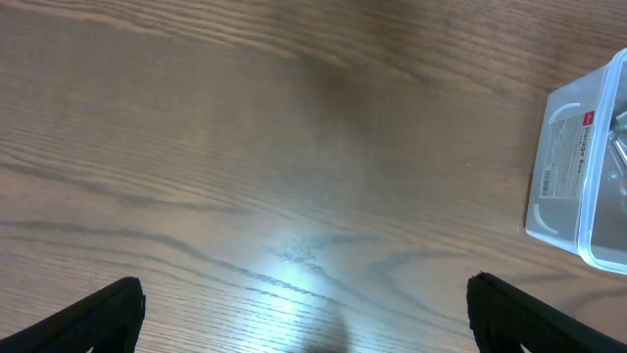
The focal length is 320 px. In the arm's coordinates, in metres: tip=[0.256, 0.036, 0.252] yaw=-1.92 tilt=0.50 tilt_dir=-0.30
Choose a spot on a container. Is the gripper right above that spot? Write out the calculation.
Container: at (578, 192)
Where the gripper would land: (319, 217)
Gap right in the picture ≈ 0.216 m
Gap up in the picture ≈ 0.031 m
Picture right, in the arm's axes = (cos(yaw), sin(yaw)) = (cos(-1.92), sin(-1.92)) = (-0.342, -0.940)
Picture up, in the arm's axes = (-sin(yaw), cos(yaw)) = (0.940, -0.342)
Move = gap right × picture right + gap up × picture up = 0.216 × (-0.342, -0.940) + 0.031 × (0.940, -0.342) = (-0.045, -0.214) m
Target = tip + move = (0.256, 0.036) + (-0.045, -0.214) = (0.211, -0.178) m
Length of the move = √((-0.045)² + (-0.214)²) = 0.219 m
Lined up (within 0.02 m)? 0.219 ≥ 0.02, so no
